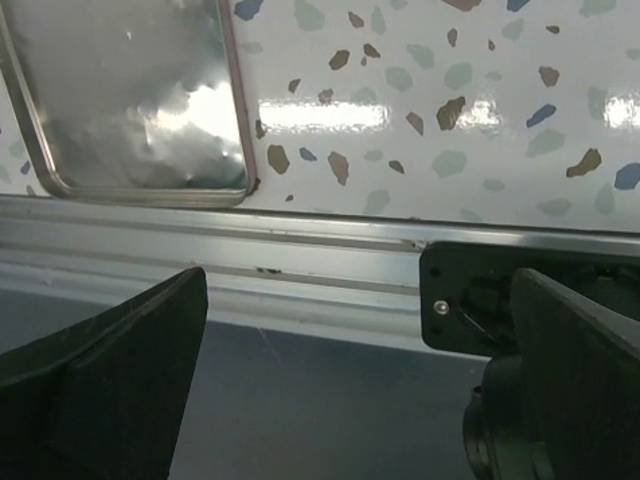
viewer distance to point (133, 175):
38.4 cm.
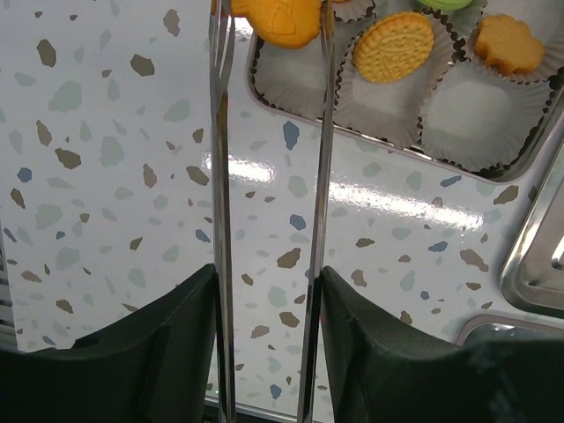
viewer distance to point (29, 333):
37.4 cm.
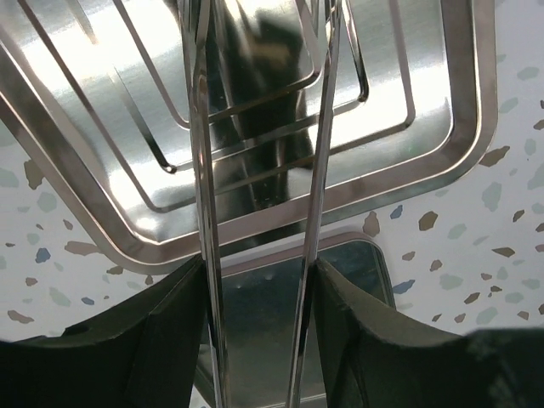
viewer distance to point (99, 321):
7.9 cm.
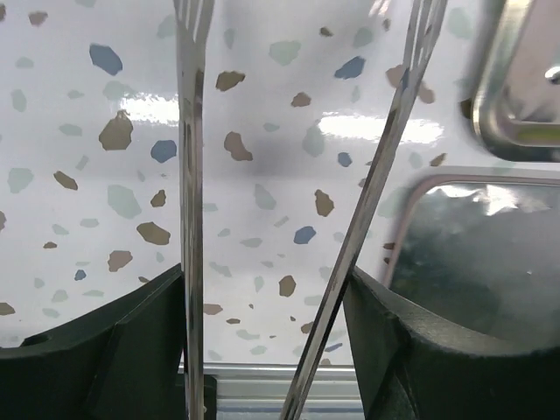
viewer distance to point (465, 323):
27.6 cm.
